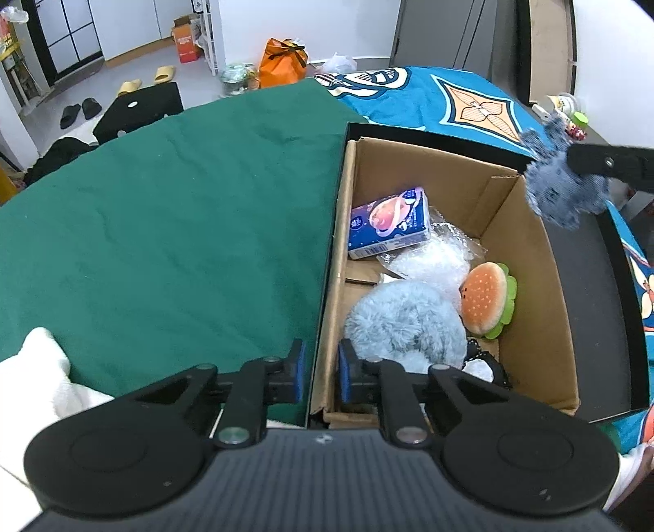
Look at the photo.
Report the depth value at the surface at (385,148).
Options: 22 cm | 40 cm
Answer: 22 cm
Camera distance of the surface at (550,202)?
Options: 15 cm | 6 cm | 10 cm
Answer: 15 cm
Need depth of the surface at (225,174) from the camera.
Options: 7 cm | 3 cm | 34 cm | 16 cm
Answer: 34 cm
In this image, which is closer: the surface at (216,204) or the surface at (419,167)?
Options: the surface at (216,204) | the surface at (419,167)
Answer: the surface at (419,167)
